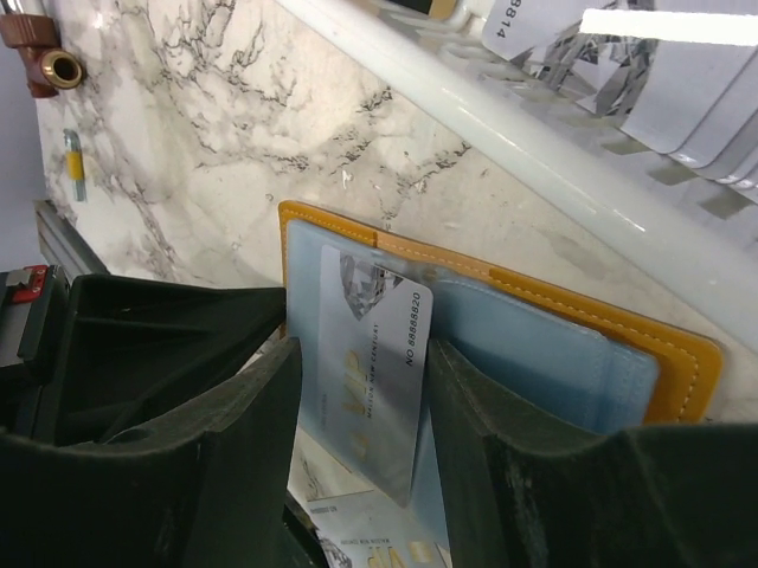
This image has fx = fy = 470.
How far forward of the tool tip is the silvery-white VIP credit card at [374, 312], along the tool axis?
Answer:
About 0.5 in.
